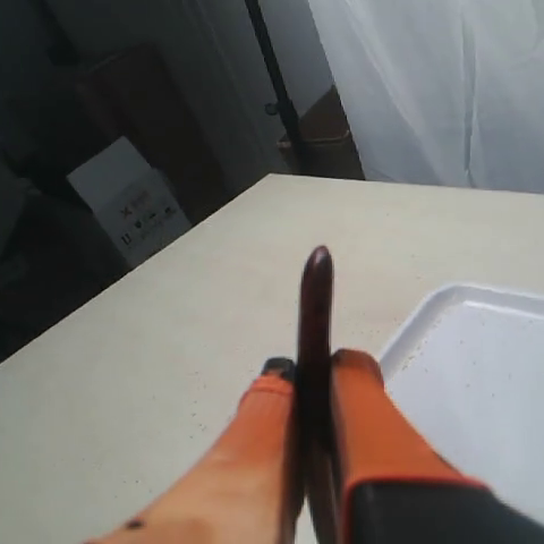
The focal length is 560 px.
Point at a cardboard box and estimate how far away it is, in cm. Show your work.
Location: (130, 198)
Edges: (99, 222), (163, 177)
Apparent span = sqrt((163 - 99)**2 + (222 - 177)**2) = 78 px
Physical span ~ 21.5 cm
Distance = focal length * physical span / apparent span = 560 * 21.5 / 78 = 154.4 cm
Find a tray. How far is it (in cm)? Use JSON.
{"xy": [543, 393], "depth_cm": 35.3}
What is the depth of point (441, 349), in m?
0.417
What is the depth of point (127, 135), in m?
1.590
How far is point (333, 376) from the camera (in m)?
0.102
